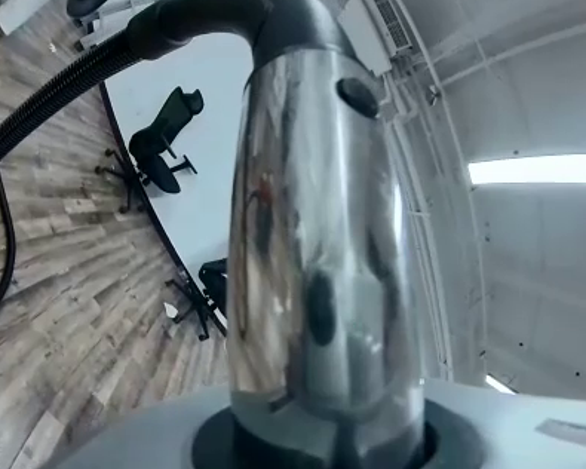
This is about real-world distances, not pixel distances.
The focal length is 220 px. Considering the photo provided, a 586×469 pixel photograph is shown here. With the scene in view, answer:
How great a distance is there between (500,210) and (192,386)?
12.553 ft

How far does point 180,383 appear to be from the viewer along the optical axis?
4.352 ft

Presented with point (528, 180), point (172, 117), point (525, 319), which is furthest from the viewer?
point (525, 319)

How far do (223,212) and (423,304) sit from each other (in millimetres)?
3315

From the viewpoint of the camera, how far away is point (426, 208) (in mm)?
2347

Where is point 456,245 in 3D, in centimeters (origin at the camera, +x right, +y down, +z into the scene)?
(241.5, 12.8, 282.8)

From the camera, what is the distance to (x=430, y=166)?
2521mm

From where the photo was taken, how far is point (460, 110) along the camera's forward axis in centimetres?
200.0

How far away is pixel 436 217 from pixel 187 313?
3.178m

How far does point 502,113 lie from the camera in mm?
1563

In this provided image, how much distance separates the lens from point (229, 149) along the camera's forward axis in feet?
7.865

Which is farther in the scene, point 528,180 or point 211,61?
point 211,61

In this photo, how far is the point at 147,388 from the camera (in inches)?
40.39

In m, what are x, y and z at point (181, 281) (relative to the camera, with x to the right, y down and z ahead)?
(-1.224, 0.490, 2.346)

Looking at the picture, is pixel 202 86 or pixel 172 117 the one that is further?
pixel 202 86

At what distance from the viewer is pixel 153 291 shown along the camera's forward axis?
170.8 centimetres

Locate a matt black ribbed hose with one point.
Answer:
(66, 89)

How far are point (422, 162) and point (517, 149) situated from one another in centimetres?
112.9
